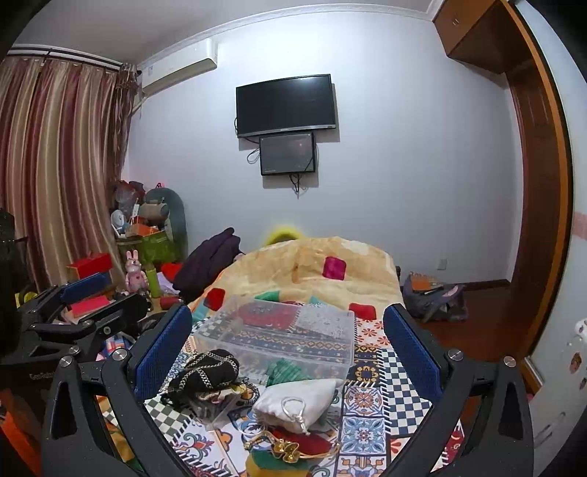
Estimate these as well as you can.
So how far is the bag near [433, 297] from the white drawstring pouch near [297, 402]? 138.1 cm
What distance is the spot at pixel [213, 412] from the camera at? 23.8 cm
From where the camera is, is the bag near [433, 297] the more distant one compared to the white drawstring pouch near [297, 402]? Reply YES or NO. YES
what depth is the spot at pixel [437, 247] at 152.6 cm
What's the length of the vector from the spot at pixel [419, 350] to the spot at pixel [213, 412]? 29.6 cm
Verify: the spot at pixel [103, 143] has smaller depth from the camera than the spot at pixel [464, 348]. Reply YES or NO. NO
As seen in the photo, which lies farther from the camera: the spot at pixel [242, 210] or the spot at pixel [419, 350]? The spot at pixel [242, 210]
